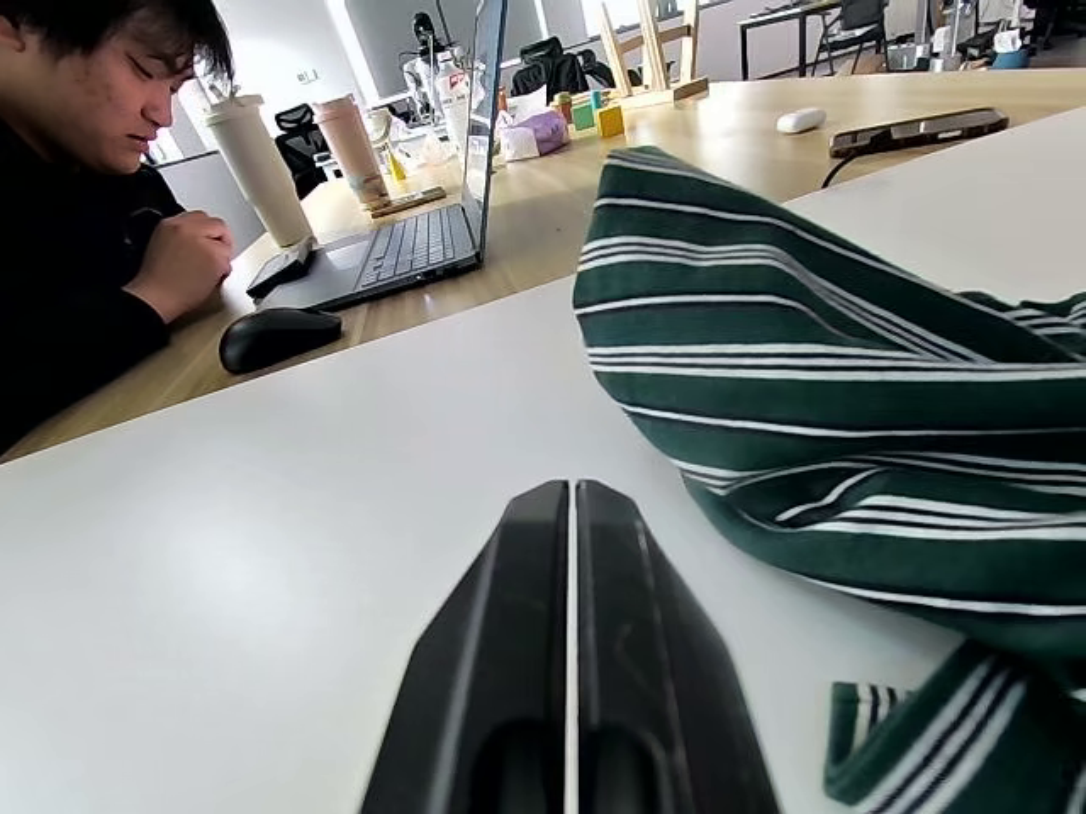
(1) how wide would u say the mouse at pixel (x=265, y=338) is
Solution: 1.6 inches
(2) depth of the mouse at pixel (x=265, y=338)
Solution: 16.3 inches
